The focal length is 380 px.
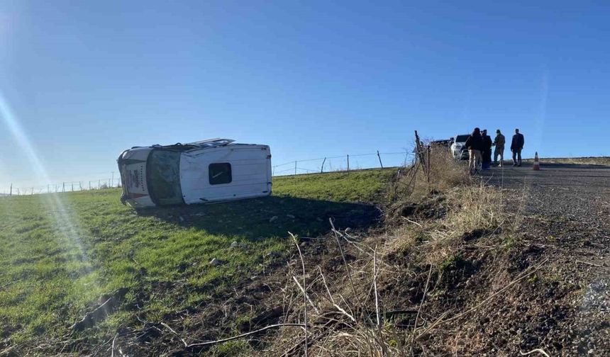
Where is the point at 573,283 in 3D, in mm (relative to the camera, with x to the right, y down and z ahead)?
(1984, 778, 2811)

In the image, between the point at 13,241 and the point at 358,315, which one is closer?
the point at 358,315

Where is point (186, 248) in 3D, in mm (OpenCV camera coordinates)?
(-2497, 1492, 8039)

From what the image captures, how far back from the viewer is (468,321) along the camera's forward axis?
2.95m

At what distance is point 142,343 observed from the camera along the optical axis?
4254 mm

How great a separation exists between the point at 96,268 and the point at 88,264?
0.38m

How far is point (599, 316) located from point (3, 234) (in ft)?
45.4

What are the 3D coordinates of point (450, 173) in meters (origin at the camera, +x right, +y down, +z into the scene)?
(3.78, -0.14, 9.86)

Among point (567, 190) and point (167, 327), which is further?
point (567, 190)

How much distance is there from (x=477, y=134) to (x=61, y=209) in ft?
56.8

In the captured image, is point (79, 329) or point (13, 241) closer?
point (79, 329)

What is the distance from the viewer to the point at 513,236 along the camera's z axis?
4.00 meters

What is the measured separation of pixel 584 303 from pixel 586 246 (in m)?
1.35

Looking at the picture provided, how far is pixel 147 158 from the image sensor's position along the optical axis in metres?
13.3

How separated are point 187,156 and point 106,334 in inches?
355

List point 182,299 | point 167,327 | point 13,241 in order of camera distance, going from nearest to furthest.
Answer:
point 167,327 < point 182,299 < point 13,241

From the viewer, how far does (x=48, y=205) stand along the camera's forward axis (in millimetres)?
19297

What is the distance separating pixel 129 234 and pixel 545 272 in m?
9.63

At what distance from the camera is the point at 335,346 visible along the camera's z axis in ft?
9.68

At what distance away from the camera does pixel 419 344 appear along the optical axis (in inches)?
110

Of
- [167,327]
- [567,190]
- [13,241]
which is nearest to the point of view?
[167,327]

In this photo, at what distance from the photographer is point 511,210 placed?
5559 millimetres

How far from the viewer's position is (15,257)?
325 inches
